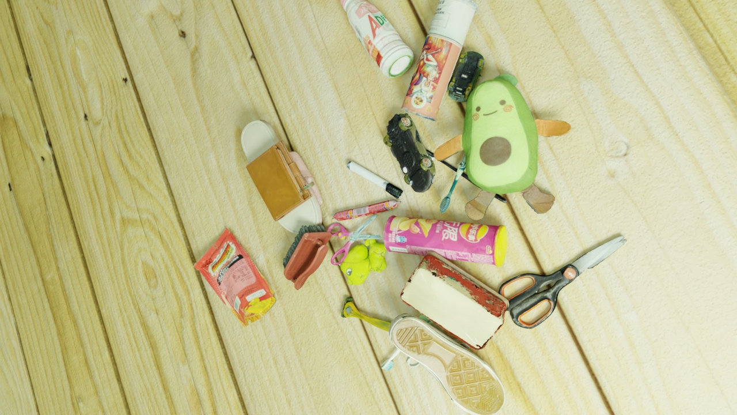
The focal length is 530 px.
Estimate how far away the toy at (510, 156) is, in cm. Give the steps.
Opposite edges: (482, 81), (481, 218)
Actual span across the view: about 23.1 cm
Apparent span = sqrt((482 - 481)^2 + (218 - 81)^2) = 137 px
Depth = focal length * actual span / apparent span = 530 * 23.1 / 137 = 89.4 cm
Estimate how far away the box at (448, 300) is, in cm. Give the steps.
Opposite edges: (412, 273), (498, 329)
Actual span across the view: about 17.4 cm
Apparent span = sqrt((498 - 412)^2 + (329 - 273)^2) = 103 px
Depth = focal length * actual span / apparent span = 530 * 17.4 / 103 = 89.5 cm
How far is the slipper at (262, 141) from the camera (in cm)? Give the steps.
Opposite edges: (253, 120), (305, 225)
Actual span across the view: about 24.6 cm
Apparent span = sqrt((305 - 253)^2 + (225 - 120)^2) = 117 px
Depth = focal length * actual span / apparent span = 530 * 24.6 / 117 = 111.4 cm
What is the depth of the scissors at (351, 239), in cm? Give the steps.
Opposite edges: (328, 227), (375, 218)
Actual span across the view: about 9.6 cm
Apparent span = sqrt((375 - 328)^2 + (227 - 218)^2) = 48 px
Depth = focal length * actual span / apparent span = 530 * 9.6 / 48 = 106.0 cm
